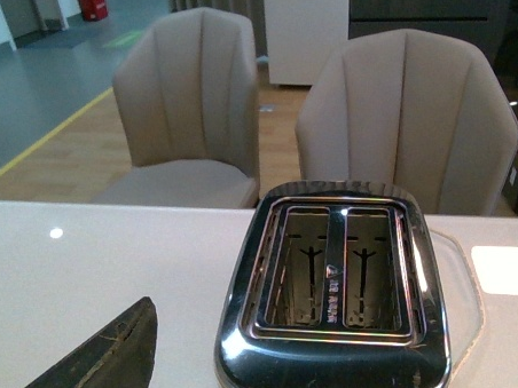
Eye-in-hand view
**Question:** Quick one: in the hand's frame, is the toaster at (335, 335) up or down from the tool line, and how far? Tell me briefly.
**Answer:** 14.5 centimetres down relative to the gripper axis.

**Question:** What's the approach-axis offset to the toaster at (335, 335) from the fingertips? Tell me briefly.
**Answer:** The toaster at (335, 335): 13.9 centimetres.

